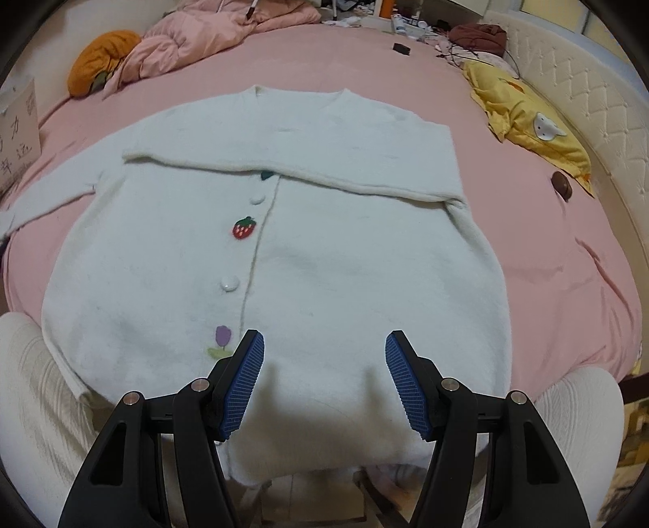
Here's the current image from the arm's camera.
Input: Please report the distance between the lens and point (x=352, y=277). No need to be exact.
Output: 20 cm
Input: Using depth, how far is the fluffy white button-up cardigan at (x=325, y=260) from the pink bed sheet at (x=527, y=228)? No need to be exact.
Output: 31 cm
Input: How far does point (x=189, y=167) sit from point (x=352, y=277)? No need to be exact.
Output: 23 cm
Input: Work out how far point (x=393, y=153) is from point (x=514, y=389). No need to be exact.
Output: 30 cm
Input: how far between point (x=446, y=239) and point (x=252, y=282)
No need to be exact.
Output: 19 cm
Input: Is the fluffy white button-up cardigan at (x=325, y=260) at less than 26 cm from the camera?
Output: yes
